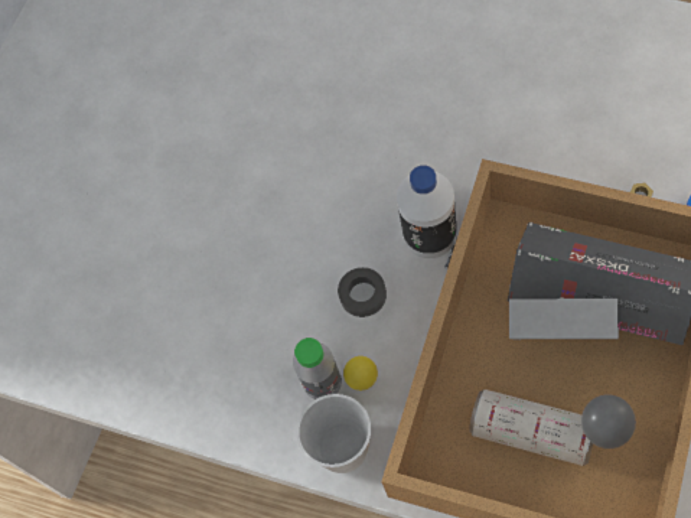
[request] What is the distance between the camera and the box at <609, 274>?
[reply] Approximately 1.21 m.
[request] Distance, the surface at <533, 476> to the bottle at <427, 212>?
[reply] Approximately 0.32 m.
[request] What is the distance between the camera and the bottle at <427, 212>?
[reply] Approximately 1.26 m.
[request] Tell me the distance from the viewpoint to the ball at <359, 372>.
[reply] Approximately 1.27 m.
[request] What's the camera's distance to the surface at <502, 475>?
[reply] Approximately 1.23 m.
